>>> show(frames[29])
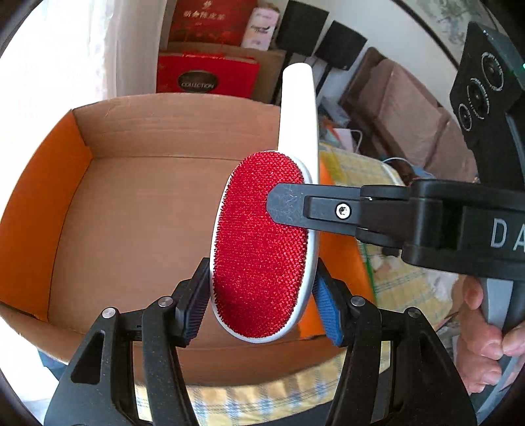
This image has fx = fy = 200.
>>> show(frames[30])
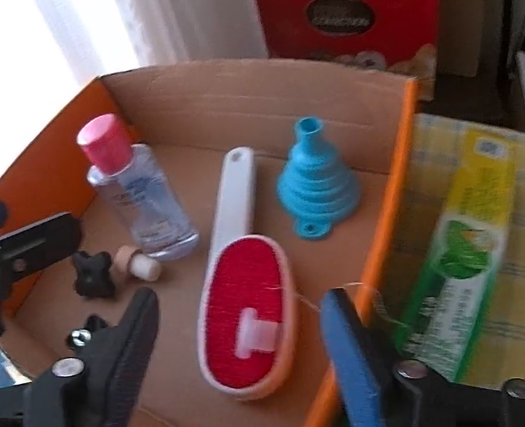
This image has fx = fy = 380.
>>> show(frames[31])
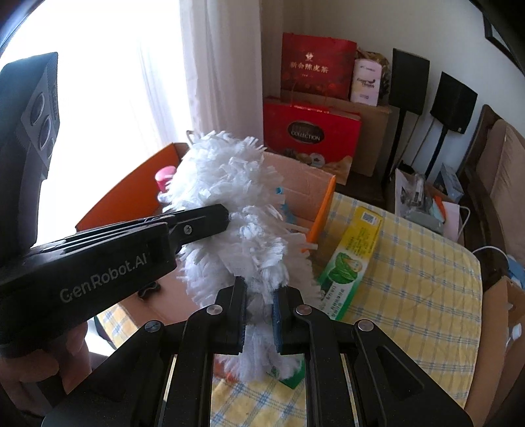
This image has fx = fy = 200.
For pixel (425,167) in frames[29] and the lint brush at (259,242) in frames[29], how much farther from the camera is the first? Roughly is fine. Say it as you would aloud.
ninety-six centimetres
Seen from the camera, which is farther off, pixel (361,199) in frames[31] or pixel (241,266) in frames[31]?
pixel (361,199) in frames[31]
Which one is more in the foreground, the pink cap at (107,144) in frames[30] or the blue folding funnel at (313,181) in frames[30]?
the pink cap
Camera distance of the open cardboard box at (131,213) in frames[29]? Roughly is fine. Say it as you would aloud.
twenty centimetres
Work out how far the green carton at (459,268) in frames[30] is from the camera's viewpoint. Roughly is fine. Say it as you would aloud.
eighteen centimetres
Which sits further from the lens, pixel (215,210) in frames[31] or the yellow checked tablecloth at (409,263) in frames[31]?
the yellow checked tablecloth at (409,263) in frames[31]
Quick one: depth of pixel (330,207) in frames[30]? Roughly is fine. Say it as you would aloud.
twenty-seven centimetres
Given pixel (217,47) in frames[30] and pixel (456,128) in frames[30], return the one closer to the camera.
pixel (456,128) in frames[30]
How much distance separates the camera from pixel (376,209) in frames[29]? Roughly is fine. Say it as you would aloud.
six centimetres
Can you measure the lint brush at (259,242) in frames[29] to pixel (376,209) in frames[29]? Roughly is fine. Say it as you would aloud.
six centimetres
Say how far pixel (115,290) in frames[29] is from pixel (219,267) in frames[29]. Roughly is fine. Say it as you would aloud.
thirteen centimetres
